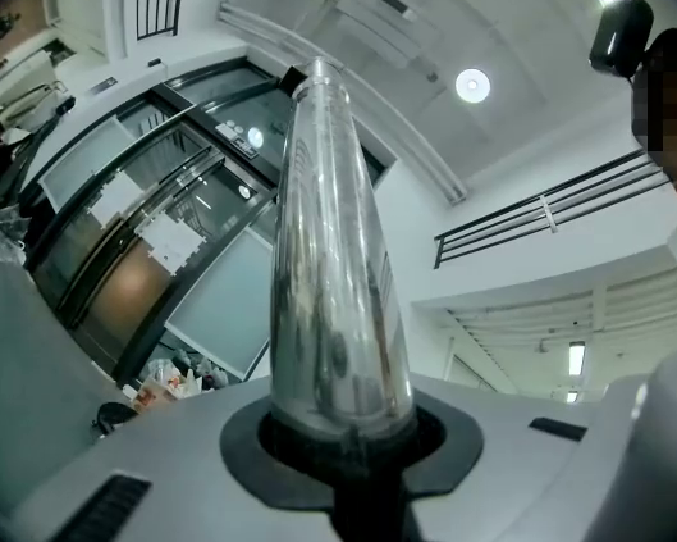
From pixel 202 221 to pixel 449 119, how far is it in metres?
4.361

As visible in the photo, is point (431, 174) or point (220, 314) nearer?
point (220, 314)

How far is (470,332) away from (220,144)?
14.220ft

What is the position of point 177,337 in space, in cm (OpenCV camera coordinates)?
(-154.8, 63.4, 150.5)

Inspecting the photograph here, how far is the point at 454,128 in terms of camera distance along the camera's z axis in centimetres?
289.1

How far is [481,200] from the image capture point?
2.738 meters

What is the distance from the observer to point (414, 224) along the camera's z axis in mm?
2739

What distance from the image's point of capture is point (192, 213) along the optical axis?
1.673 m

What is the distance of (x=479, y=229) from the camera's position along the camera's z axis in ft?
7.553

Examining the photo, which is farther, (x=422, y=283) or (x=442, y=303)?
(x=422, y=283)

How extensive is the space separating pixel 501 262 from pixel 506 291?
0.381m

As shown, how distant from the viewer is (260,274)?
194.2 cm

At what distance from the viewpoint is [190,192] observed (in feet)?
5.535

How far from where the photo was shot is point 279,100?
2.680 meters

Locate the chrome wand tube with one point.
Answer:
(335, 268)

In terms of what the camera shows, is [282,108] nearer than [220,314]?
No

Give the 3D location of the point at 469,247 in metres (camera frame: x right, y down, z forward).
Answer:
(1.774, -0.317, 2.319)

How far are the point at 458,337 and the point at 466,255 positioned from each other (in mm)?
1332
